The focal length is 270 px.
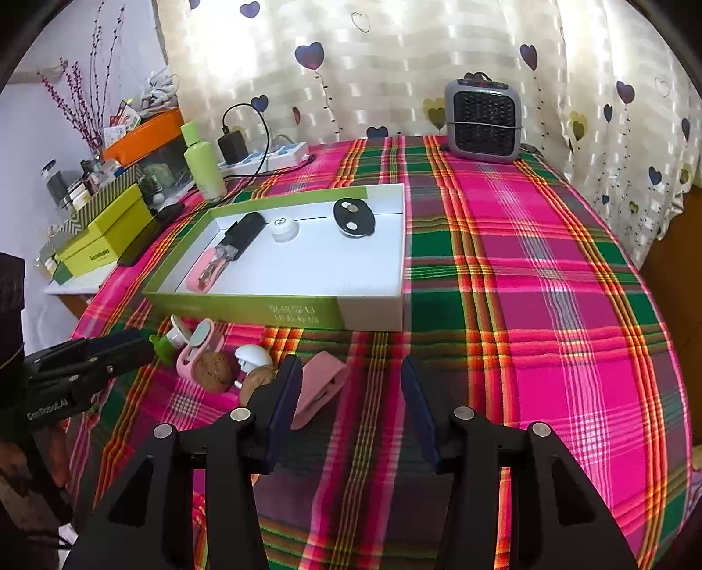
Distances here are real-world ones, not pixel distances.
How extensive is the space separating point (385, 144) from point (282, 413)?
1.630 ft

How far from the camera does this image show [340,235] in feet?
0.847

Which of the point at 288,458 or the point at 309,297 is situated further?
the point at 309,297

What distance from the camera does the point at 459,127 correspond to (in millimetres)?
317

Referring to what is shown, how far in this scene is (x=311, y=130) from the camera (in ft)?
1.702

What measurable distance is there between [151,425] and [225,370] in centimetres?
9.1

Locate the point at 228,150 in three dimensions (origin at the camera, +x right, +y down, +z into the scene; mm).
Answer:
(-243, -292, 451)

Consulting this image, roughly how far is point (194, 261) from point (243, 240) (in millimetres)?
72

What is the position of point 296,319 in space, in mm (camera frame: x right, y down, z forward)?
(-36, 17, 183)

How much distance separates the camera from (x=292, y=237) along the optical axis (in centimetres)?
26.9

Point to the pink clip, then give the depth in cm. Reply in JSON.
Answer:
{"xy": [319, 388], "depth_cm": 13.6}

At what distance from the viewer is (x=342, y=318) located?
0.172m

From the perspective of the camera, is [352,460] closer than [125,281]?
Yes

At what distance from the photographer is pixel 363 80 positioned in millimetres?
418

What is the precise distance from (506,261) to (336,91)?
48.7cm

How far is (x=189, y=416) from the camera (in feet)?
0.507

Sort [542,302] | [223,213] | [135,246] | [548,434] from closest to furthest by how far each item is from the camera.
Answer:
1. [548,434]
2. [542,302]
3. [223,213]
4. [135,246]

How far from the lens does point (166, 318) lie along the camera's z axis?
0.743ft
